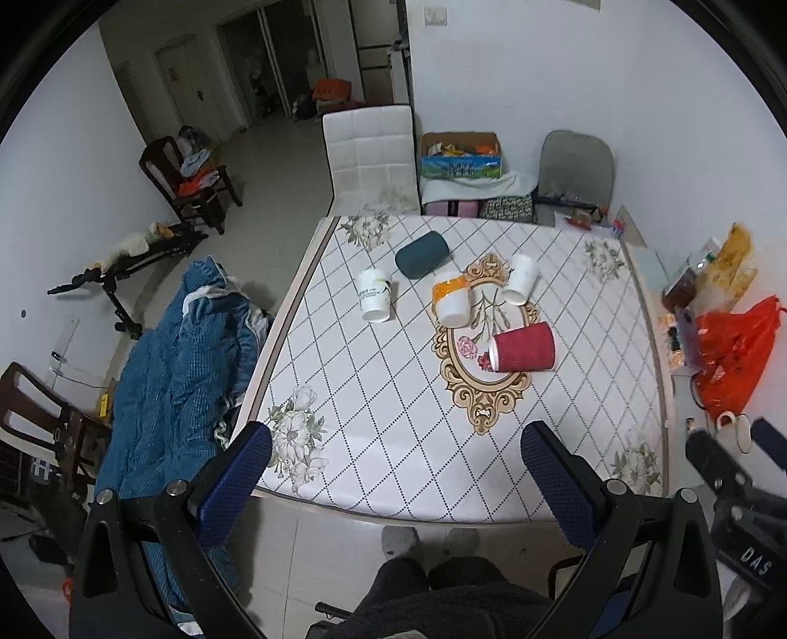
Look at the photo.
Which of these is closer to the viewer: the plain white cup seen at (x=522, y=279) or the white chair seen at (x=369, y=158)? That's the plain white cup.
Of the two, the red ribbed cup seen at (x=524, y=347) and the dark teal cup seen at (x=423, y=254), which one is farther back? Looks like the dark teal cup.
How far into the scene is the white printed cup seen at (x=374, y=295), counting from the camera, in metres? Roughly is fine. That's 0.59 metres.
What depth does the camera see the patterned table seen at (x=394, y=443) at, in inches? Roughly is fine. Around 18 inches.
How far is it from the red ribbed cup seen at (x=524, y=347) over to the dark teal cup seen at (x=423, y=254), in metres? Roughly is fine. Just about 0.28 metres.
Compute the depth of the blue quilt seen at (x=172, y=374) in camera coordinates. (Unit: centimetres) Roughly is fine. Close to 89 centimetres.
